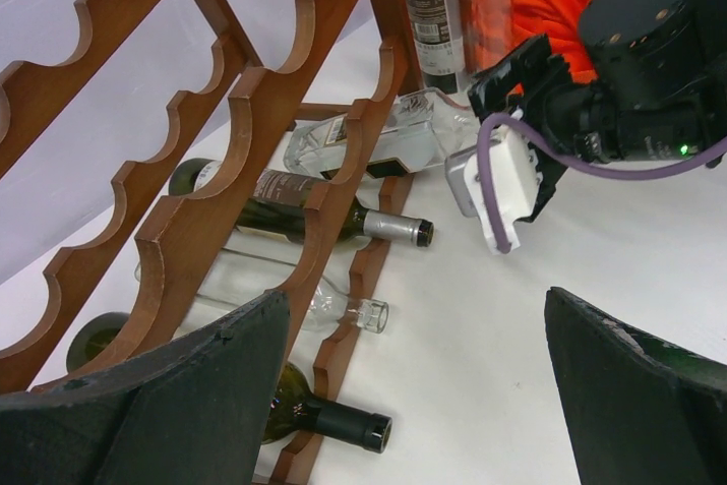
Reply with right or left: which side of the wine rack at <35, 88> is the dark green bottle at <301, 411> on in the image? Right.
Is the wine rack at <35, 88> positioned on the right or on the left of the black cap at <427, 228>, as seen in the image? Left.
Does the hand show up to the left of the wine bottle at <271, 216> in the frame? No.
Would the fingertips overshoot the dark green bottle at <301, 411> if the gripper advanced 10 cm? Yes.
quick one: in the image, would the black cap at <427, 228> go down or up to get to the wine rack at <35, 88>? Up.
